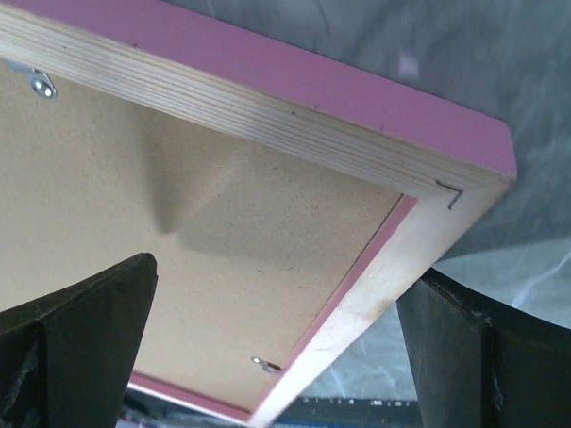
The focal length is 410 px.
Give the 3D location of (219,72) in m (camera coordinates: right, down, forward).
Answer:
(-0.013, -0.029, 0.082)

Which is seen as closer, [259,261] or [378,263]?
[378,263]

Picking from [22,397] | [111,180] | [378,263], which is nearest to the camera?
[22,397]

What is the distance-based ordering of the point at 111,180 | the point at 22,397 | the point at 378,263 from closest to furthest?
the point at 22,397 → the point at 378,263 → the point at 111,180

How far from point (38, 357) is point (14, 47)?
67 millimetres

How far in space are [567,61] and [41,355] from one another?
122 mm

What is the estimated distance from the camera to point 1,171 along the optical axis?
0.15m

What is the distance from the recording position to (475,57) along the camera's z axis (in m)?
0.09

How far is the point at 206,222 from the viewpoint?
142 mm

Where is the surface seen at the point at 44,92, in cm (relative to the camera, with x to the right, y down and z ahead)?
(-6.8, -3.4, 11.6)

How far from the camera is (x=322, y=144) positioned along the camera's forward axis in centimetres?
8.8

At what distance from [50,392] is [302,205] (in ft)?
0.25

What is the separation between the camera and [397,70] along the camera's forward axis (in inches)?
3.67

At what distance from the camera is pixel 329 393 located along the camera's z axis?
11.35 inches

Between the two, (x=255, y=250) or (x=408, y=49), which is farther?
(x=255, y=250)

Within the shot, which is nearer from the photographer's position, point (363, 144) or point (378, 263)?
point (363, 144)

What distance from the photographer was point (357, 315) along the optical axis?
0.472ft

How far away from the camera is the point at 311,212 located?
0.402ft

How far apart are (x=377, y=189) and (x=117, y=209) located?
9.8 centimetres

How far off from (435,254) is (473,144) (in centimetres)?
3.3

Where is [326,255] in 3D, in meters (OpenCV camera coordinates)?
(0.014, 0.014, 0.138)

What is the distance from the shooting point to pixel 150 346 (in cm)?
26.8
